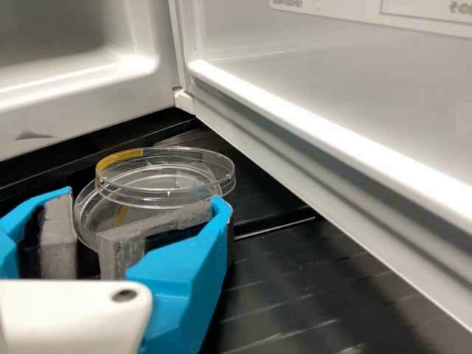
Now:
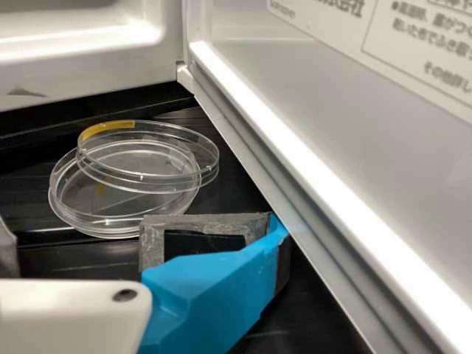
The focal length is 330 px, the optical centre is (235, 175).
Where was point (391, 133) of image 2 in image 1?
[427, 79]
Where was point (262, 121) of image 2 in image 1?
[281, 111]
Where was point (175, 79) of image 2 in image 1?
[173, 104]
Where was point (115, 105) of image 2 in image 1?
[120, 137]
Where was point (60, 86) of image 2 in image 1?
[65, 125]
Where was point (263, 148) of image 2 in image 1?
[285, 140]
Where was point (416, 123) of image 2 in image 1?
[452, 61]
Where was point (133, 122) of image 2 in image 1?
[142, 149]
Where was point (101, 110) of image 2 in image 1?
[107, 144]
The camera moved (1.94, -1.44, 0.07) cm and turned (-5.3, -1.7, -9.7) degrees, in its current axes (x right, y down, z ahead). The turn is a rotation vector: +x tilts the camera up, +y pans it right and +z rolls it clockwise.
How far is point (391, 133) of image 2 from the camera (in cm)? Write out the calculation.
In image 1: (427, 79)
Lens distortion: small
With the camera's turn undone = (427, 79) rotated by (5.3, 1.7, 9.7) degrees = (463, 80)
Disparity in x = 463 - 391 = 72 px
Pixels from centre = 463 - 235 = 228 px
Depth = (focal length × move right - pixels from centre × move ahead) / disparity = (330 × 1.94 - 228 × 0.07) / 72 = (640.2 - 15.96) / 72 = 624.24 / 72 = 8.7 cm
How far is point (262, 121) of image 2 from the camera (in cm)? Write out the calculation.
In image 1: (281, 111)
Lens distortion: small
With the camera's turn undone = (281, 111) rotated by (5.3, 1.7, 9.7) degrees = (305, 88)
Disparity in x = 305 - 262 = 43 px
Pixels from centre = 305 - 235 = 70 px
Depth = (focal length × move right - pixels from centre × move ahead) / disparity = (330 × 1.94 - 70 × 0.07) / 43 = (640.2 - 4.9) / 43 = 635.3 / 43 = 14.8 cm
